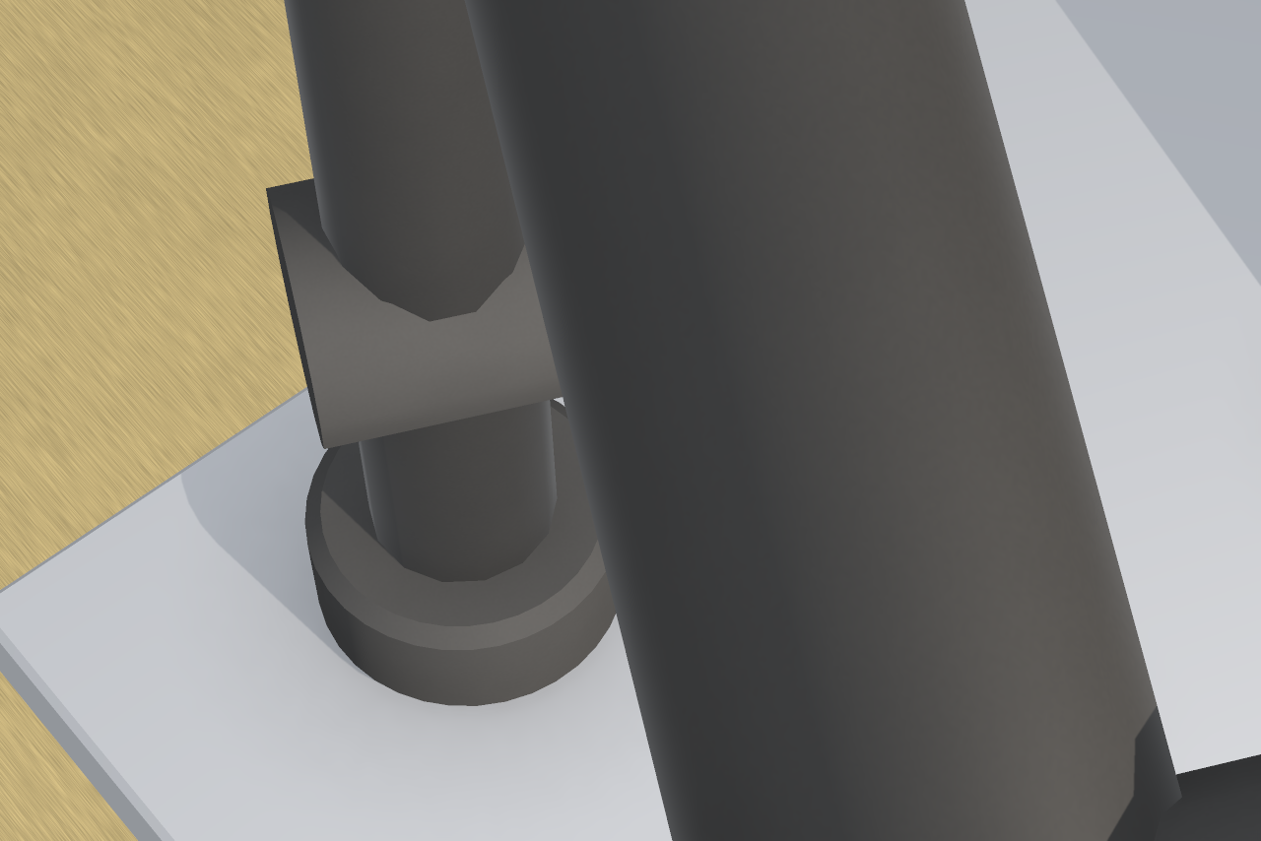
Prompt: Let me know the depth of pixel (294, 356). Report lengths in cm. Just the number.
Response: 192.1

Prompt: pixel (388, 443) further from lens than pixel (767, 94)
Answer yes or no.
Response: yes

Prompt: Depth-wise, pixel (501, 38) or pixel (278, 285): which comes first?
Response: pixel (501, 38)

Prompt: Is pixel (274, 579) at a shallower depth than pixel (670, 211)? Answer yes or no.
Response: no

